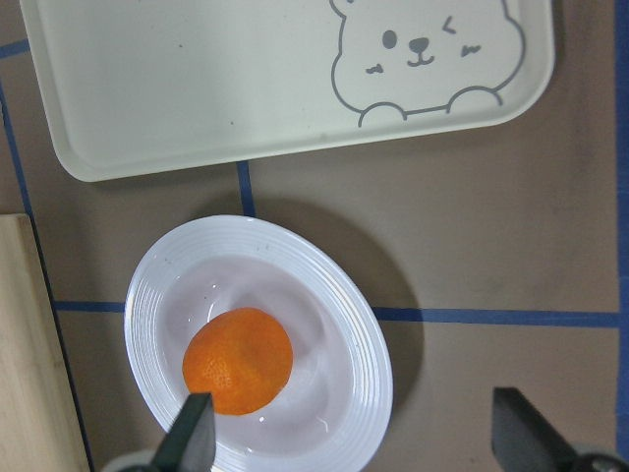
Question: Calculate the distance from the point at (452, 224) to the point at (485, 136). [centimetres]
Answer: 5.7 cm

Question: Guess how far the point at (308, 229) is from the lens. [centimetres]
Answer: 32.4 cm

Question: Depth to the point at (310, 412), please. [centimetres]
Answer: 34.7 cm

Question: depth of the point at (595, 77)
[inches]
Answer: 9.5 in

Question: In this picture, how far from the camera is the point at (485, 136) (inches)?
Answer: 10.6 in

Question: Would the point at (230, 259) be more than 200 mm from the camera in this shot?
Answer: yes

